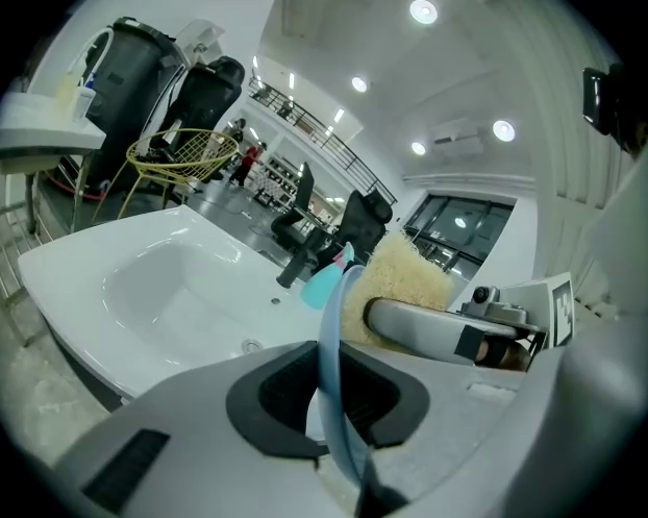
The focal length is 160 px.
Where in the image do you see the sponge, and how far from the camera (in centimetres)? If it isn't there, say 'none'.
<403, 280>, 10 cm

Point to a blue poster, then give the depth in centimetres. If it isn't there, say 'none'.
none

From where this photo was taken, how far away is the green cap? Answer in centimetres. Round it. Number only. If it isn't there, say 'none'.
none

In this image, is the spot at pixel <195, 174> over 30 cm away from the camera? (Y/N)
Y.

